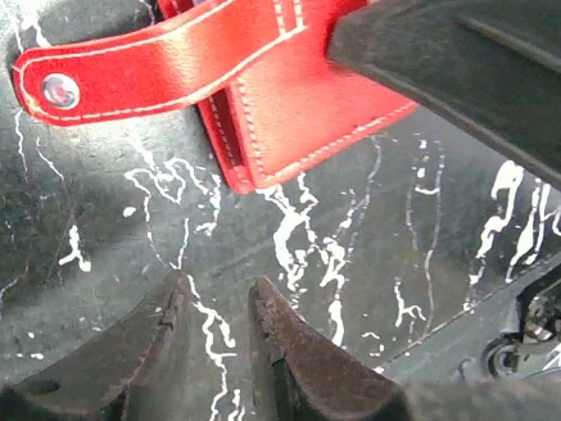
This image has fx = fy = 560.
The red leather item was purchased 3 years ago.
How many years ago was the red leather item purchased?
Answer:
3 years ago
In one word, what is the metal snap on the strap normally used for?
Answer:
Fastening
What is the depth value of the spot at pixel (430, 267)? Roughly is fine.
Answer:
28 centimeters
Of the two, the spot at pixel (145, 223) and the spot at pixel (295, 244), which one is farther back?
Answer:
the spot at pixel (295, 244)
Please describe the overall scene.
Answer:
A red leather item with pale stitching and a strap bearing a metal snap lies on a dark surface with white, vein-like markings. A large black object extends in from the upper right, and two dark gripper jaws are visible along the bottom edge. Part of another dark object with metallic details can be seen at the lower right.
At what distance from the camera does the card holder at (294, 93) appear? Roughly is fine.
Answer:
16 centimeters
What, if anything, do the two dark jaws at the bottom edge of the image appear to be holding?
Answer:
The two jaws at the bottom edge do not appear to be holding anything.
